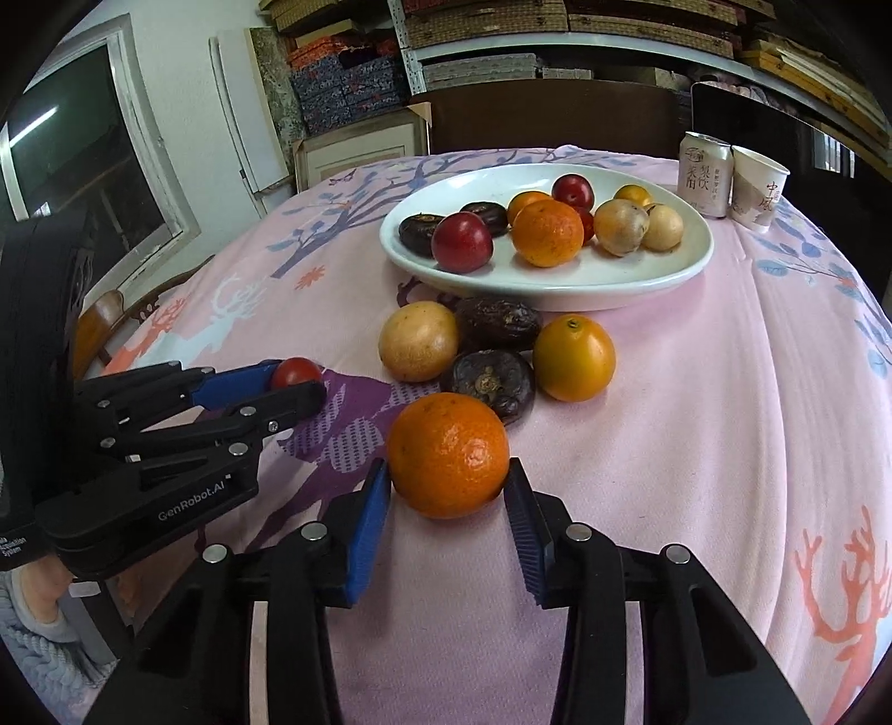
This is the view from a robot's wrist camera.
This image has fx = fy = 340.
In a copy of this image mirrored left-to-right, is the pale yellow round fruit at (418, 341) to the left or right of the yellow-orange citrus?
right
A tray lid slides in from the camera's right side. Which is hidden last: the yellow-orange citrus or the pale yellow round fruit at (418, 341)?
the pale yellow round fruit
